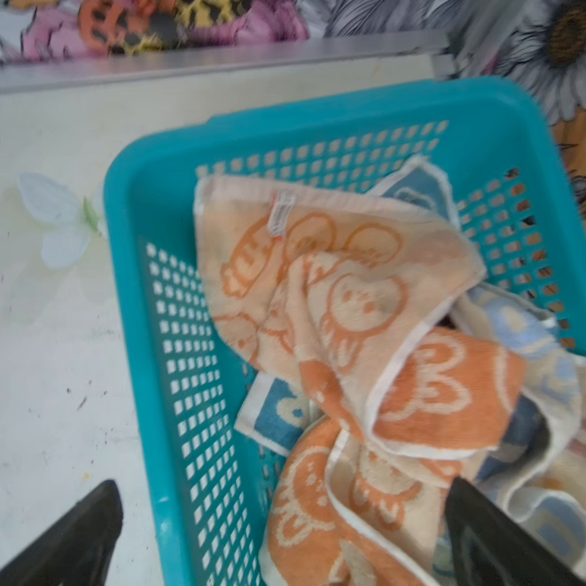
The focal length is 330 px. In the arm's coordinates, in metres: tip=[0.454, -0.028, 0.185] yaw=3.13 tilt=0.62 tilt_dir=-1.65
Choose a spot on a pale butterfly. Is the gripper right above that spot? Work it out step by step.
Pale butterfly: at (75, 218)
Where the gripper would land: (269, 411)
Error right in the picture ≈ -0.164 m
Error up in the picture ≈ 0.149 m
Picture right, in the arm's axes = (cos(yaw), sin(yaw)) = (cos(3.13), sin(3.13)) = (-1.000, 0.012)
Picture up, in the arm's axes = (-sin(yaw), cos(yaw)) = (-0.012, -1.000)
Move = error right × picture right + error up × picture up = -0.164 × (-1.000, 0.012) + 0.149 × (-0.012, -1.000) = (0.162, -0.151) m
Target = tip + move = (0.454, -0.028) + (0.162, -0.151) = (0.616, -0.179) m
Distance to move = √(0.162² + (-0.151)²) = 0.221 m
Lined up (within 0.02 m)? 0.221 ≥ 0.02, so no
